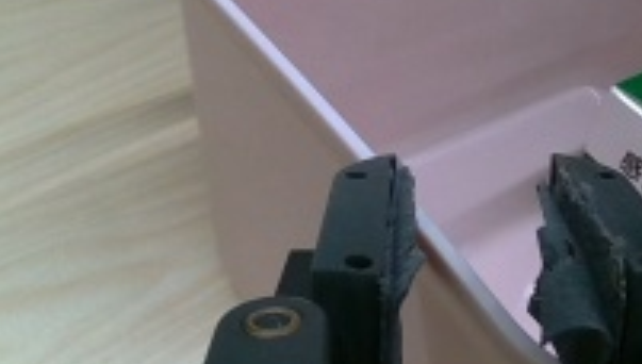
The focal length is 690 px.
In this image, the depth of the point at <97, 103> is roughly 305 mm.
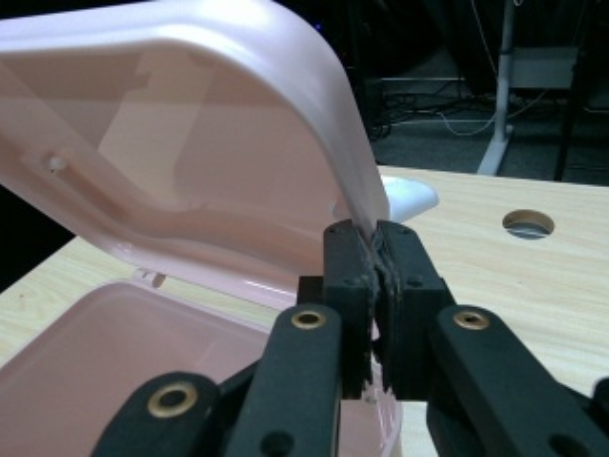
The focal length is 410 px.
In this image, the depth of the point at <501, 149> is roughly 1590 mm.
